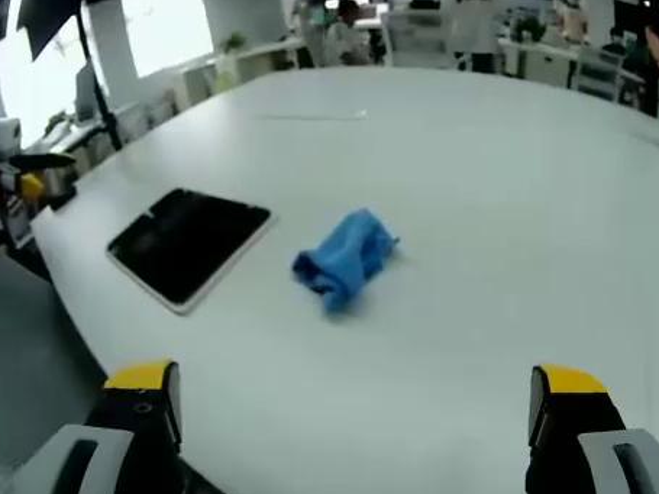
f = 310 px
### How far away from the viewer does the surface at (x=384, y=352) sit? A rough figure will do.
About 211 millimetres

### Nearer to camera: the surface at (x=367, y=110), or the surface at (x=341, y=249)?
The surface at (x=341, y=249)

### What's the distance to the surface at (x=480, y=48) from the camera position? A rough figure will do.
About 1686 millimetres

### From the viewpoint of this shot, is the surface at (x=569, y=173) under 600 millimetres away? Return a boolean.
True

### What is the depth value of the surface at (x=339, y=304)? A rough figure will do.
About 247 millimetres

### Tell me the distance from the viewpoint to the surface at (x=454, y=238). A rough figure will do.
About 287 millimetres

